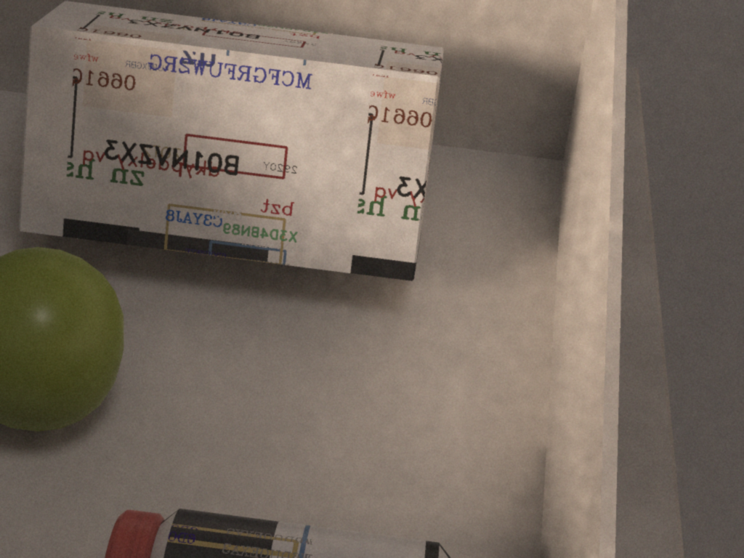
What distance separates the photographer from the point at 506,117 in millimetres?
882

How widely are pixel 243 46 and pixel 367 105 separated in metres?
0.057

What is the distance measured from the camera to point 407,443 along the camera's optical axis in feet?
2.510

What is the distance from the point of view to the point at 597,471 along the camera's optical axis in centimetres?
55.4

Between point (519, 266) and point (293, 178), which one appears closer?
point (293, 178)

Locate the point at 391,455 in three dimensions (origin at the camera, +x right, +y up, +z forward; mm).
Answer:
(8, -70, 760)

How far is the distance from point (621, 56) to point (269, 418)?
20.8cm

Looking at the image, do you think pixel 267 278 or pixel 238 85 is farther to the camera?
pixel 267 278

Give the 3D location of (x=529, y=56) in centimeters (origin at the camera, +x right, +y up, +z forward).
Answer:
(7.1, 10.0, 85.7)

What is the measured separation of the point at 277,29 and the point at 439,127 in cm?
10.7

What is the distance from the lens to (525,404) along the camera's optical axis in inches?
30.89

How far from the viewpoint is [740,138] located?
6.162 ft

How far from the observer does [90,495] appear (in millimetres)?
735

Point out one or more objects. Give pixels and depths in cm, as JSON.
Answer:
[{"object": "box", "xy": [228, 139], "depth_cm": 78.0}]

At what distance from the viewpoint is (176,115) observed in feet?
2.553

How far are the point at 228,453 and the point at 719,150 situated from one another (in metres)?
1.192

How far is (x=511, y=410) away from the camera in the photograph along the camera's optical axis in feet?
2.565

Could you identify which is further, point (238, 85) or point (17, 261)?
point (238, 85)
